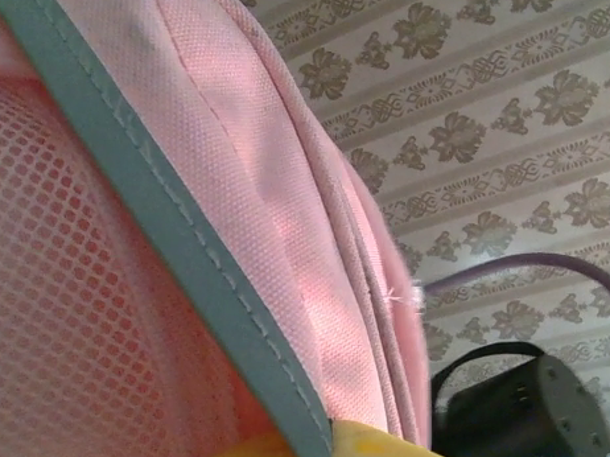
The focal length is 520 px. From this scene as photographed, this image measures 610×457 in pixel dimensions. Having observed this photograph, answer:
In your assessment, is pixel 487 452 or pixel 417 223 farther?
pixel 417 223

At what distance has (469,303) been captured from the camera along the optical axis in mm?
747

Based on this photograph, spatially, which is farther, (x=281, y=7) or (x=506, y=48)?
(x=281, y=7)

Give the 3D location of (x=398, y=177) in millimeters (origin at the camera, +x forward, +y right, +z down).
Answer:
(716, 129, -70)

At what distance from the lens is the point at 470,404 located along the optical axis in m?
0.264

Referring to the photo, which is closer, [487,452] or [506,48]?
[487,452]

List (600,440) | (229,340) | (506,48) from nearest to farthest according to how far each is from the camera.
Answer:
1. (229,340)
2. (600,440)
3. (506,48)

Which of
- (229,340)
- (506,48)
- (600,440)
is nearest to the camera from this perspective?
(229,340)

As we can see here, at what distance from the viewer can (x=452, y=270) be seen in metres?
0.738

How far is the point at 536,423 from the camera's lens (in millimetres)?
234

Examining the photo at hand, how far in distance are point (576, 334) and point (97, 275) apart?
0.776 m

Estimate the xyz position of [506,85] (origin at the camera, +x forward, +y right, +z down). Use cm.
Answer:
(64.4, 25.1, -17.8)

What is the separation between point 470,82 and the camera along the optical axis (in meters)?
0.654

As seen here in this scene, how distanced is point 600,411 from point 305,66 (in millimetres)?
561

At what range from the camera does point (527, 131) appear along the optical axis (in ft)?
2.146

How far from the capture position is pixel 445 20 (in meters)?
0.639

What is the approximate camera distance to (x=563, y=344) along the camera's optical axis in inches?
28.74

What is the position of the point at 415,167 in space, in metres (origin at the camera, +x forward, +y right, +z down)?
(0.705, 0.151, -0.083)

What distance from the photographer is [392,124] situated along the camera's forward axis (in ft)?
2.281

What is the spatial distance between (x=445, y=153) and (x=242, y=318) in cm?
65.7

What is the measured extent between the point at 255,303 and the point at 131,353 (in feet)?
0.100

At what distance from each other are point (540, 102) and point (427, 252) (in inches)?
9.69

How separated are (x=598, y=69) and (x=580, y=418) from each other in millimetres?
509
